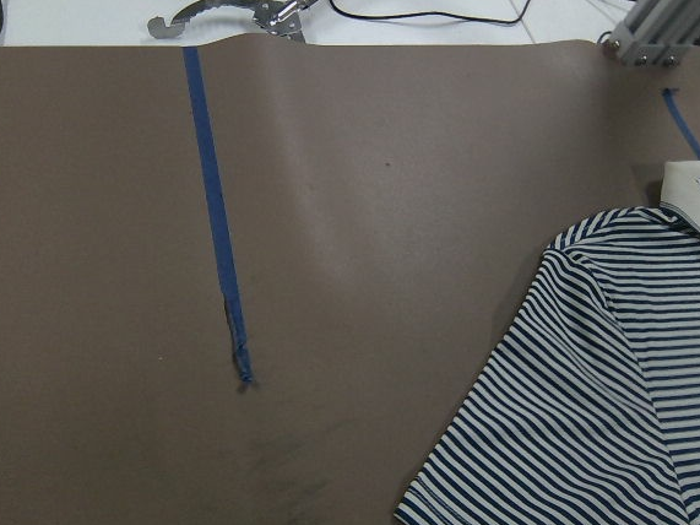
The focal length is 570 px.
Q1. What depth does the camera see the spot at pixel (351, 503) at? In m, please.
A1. Around 0.284 m.

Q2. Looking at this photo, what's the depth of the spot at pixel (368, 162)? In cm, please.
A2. Around 39.3 cm.

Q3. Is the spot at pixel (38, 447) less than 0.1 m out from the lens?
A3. No.

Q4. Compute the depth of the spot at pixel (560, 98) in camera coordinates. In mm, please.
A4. Around 470 mm.

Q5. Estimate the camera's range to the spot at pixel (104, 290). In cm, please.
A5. Around 30.8 cm.

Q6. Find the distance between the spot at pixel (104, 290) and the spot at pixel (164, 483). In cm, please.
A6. Around 10.8 cm.

